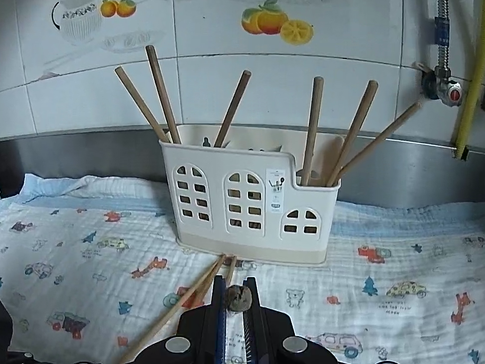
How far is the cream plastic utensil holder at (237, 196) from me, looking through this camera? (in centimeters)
Roughly 32.4 cm.
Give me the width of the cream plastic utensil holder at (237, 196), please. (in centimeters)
Just about 18.7 cm.
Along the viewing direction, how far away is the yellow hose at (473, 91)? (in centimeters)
Close to 32.8 cm.
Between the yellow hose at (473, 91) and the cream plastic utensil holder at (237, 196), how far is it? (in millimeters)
approx 395 mm
